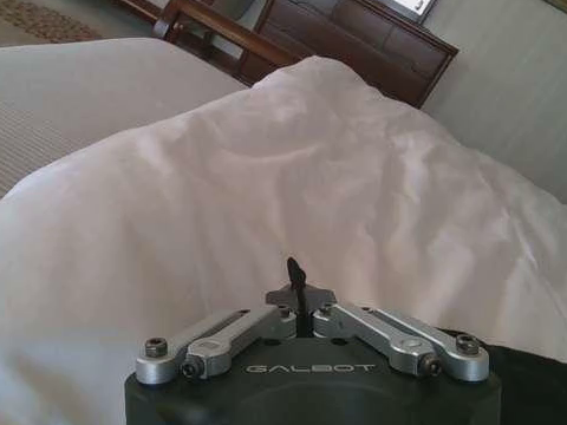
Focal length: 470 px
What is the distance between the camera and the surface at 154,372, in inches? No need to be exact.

Roughly 5 in from the viewpoint.

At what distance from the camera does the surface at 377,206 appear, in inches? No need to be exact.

I'd say 22 in.

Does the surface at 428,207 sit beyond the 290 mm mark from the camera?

yes

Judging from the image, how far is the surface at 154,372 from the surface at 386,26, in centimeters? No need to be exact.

Roughly 291 cm in a straight line.

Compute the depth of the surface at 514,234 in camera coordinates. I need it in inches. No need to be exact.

That's 28 in.

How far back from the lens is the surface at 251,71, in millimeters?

The depth is 2890 mm.

